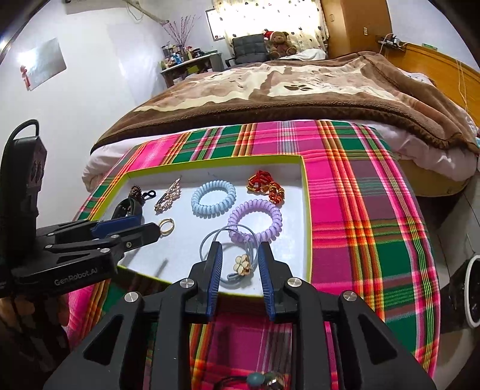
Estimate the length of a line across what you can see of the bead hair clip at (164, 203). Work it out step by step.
Physical size ~ 5.0 cm
Endpoints: (156, 214), (180, 185)
Apparent size = sqrt((180 - 156)**2 + (214 - 185)**2) = 38 px
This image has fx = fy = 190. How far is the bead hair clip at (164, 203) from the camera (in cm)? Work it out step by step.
Depth = focal length * physical size / apparent size = 190 * 5.0 / 38 = 25.0 cm
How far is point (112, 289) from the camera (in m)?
0.16
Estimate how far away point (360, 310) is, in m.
0.05
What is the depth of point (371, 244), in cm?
13.6
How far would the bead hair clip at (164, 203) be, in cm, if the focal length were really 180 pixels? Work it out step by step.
Depth = focal length * physical size / apparent size = 180 * 5.0 / 38 = 23.7 cm
